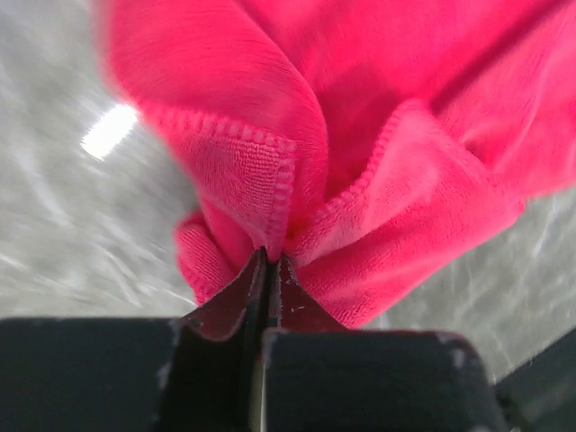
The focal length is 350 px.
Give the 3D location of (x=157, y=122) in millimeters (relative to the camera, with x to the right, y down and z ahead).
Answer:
(-59, -43, 158)

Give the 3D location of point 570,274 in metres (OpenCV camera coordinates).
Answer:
(0.204, 0.041, 0.251)

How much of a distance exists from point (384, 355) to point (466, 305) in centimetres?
24.8

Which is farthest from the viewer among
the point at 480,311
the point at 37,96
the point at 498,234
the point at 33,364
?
the point at 480,311

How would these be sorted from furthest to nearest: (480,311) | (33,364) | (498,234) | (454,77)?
(480,311) > (498,234) > (454,77) > (33,364)

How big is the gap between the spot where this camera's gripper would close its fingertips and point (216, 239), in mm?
44

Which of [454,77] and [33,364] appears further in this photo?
[454,77]

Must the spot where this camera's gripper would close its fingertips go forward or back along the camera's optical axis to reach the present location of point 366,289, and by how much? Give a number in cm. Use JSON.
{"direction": "forward", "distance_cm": 3.2}

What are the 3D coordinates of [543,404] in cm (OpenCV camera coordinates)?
(22.0, 15.9, 29.9)

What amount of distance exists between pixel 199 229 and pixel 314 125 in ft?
0.257

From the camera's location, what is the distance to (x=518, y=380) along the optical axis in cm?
28.4

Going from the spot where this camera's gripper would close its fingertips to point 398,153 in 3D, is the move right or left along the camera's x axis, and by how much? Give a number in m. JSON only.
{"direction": "right", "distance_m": 0.061}

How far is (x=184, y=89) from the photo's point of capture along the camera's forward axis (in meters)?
0.156

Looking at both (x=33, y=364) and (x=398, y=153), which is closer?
(x=33, y=364)

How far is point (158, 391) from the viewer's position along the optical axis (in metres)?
0.031

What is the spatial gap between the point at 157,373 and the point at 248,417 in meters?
0.052

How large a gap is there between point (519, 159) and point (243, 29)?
16.6 cm

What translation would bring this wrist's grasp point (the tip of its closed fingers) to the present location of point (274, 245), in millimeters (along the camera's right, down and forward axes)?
(1, -7, -5)

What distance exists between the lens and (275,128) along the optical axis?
6.16 inches

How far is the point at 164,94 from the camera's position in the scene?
0.512 feet

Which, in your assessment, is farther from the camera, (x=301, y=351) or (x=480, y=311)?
(x=480, y=311)

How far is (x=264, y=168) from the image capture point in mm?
144

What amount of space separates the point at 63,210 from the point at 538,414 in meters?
0.394

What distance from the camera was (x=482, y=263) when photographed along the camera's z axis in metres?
0.233

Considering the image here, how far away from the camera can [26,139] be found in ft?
0.525

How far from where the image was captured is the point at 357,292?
0.179 meters

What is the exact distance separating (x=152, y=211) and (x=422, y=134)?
0.469ft
